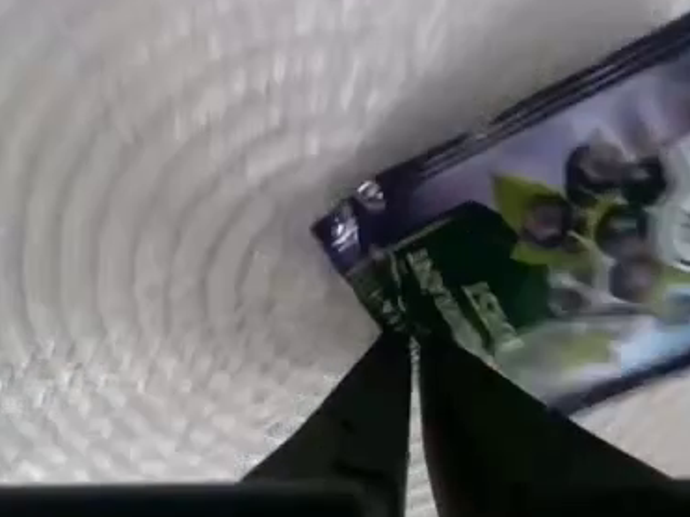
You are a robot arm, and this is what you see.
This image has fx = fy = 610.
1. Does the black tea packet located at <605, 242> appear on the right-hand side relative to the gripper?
yep
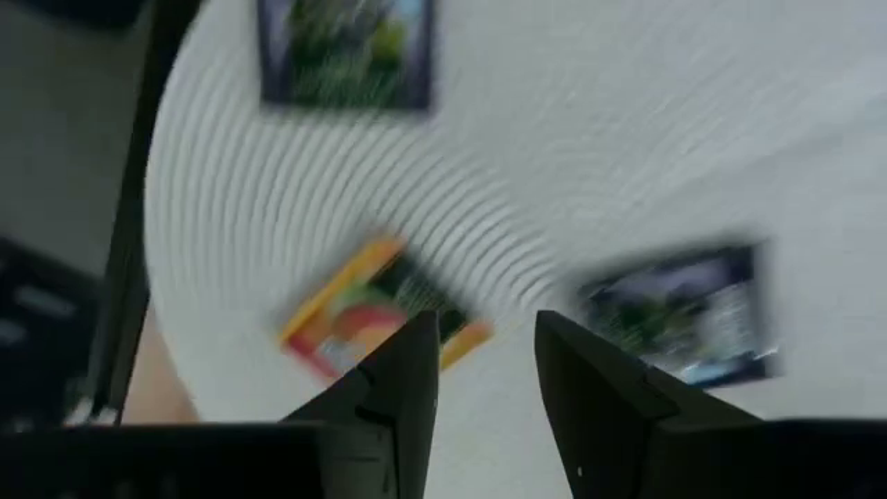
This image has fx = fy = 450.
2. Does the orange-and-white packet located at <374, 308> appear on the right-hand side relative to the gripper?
nope
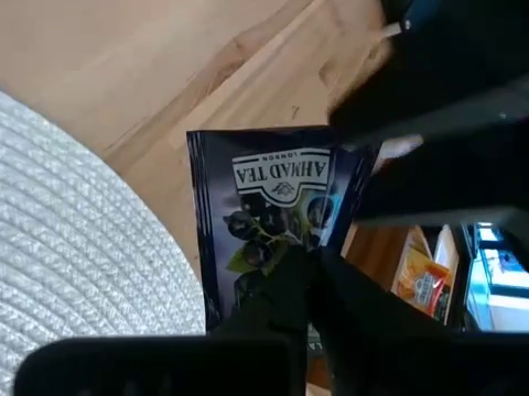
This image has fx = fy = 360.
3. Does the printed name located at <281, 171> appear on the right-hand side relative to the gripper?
nope
